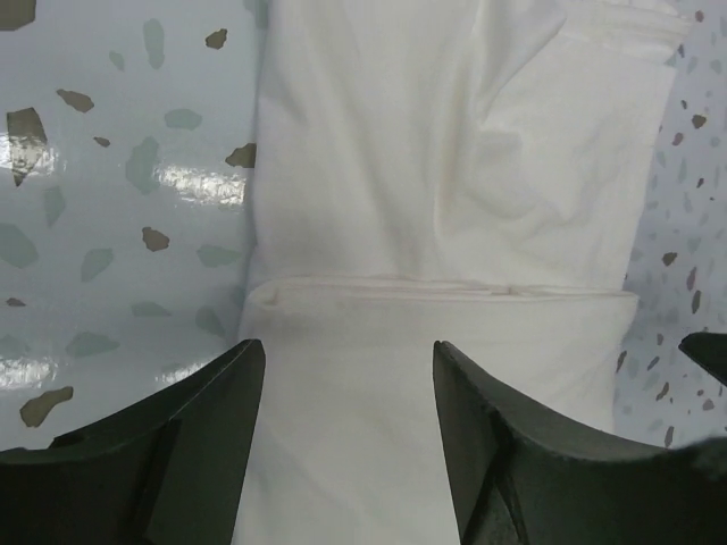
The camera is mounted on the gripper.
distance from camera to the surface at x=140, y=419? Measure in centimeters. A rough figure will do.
8
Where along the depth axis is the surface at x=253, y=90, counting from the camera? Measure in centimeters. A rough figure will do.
19
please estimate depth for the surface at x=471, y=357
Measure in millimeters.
263
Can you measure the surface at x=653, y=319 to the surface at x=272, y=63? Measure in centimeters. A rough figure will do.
33
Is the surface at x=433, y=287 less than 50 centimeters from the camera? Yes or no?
yes
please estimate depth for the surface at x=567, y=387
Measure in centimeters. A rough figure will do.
31
